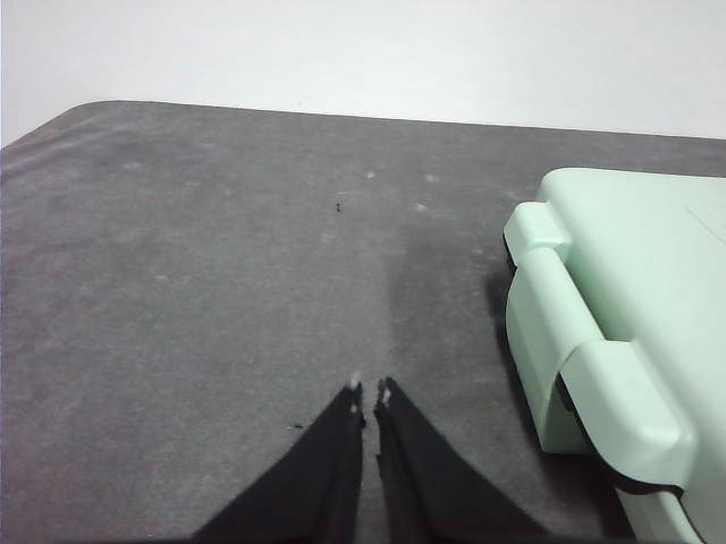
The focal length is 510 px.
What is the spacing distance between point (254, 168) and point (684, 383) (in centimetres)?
44.4

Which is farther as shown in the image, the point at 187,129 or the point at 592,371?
the point at 187,129

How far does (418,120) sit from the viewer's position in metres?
0.704

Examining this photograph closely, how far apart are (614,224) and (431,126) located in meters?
0.449

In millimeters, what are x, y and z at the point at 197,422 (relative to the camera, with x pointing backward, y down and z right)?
(-256, 74, -86)

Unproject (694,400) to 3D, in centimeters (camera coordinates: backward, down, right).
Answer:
(-17.1, 4.2, 10.7)

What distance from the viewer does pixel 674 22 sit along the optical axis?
63.3 cm

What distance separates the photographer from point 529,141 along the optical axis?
25.62 inches

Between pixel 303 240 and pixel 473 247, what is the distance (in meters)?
0.137

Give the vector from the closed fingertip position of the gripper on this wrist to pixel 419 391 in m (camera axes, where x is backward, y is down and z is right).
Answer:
(-0.159, 0.036, 0.025)

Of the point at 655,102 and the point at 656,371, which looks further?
the point at 655,102

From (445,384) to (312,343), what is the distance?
0.270 feet

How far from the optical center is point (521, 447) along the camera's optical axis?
10.01 inches

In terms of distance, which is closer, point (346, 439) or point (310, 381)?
point (346, 439)

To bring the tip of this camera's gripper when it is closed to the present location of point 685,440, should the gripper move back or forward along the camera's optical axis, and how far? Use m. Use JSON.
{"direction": "forward", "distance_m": 0.042}

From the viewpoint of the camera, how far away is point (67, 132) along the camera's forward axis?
58.7cm

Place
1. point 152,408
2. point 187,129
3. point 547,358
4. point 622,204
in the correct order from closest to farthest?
point 547,358
point 152,408
point 622,204
point 187,129

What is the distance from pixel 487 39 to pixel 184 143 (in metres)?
0.389

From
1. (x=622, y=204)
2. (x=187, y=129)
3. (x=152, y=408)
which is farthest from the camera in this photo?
(x=187, y=129)

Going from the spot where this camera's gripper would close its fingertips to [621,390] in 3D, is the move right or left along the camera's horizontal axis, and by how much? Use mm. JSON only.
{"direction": "right", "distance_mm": 87}

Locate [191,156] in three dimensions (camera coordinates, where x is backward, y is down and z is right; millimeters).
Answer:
(-544, -122, -190)

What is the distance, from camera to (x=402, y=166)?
1.827 feet

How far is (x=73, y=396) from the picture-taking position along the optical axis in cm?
26.6

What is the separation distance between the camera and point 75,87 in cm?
68.0

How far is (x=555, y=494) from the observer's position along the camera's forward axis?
233 mm

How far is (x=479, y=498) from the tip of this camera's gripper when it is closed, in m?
0.052

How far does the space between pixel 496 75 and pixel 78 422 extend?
24.14 inches
